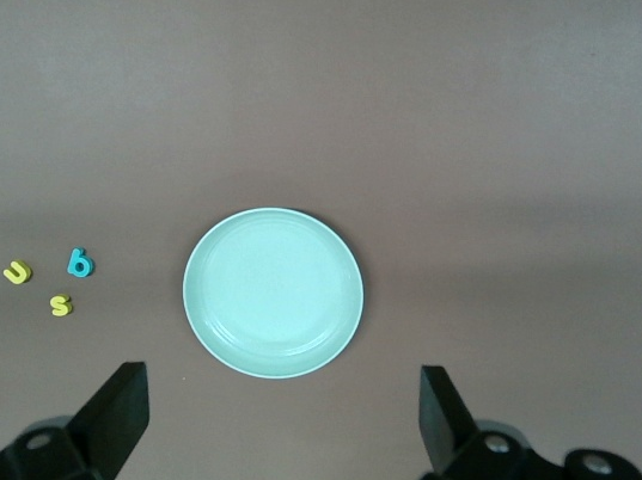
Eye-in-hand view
The round mint-green plate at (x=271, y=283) is on the left or the right of the end effector? Going by the photo, left.
Forward distance along the tool axis, fingertips to the round mint-green plate? Give it in mm. It's 355mm.
